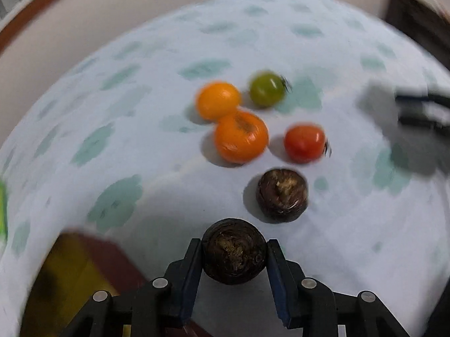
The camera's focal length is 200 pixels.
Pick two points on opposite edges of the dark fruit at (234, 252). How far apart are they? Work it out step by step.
Real size ≈ 3.8 cm
Edge pixels: (234, 218), (234, 285)
Size in the image = 285 − 218 = 67 px
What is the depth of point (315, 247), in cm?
13.7
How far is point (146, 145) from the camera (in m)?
0.183
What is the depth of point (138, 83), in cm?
22.6
